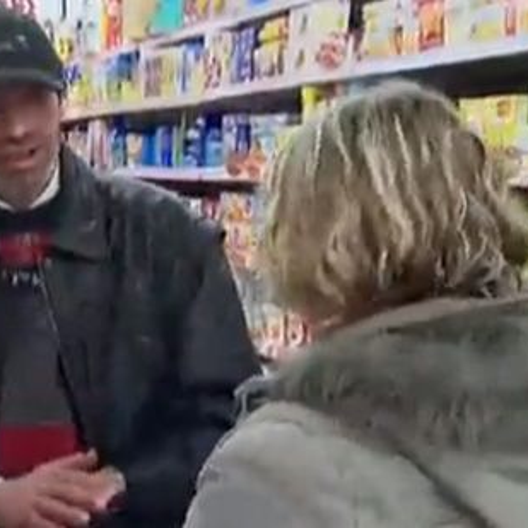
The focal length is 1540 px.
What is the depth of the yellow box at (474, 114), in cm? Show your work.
Endpoints: (481, 98), (481, 136)
True size ≈ 8.5 cm
Apparent size = 136 - 98 = 38 px
Depth = focal length * true size / apparent size = 1540 * 8.5 / 38 = 344.5 cm
